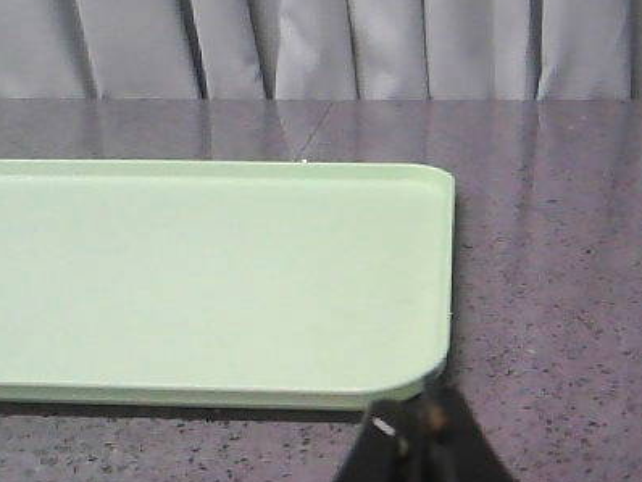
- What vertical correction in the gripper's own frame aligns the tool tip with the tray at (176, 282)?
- down 3.2 in
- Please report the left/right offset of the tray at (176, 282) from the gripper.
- left 4.4 in
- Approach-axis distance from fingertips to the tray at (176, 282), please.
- 9.8 in
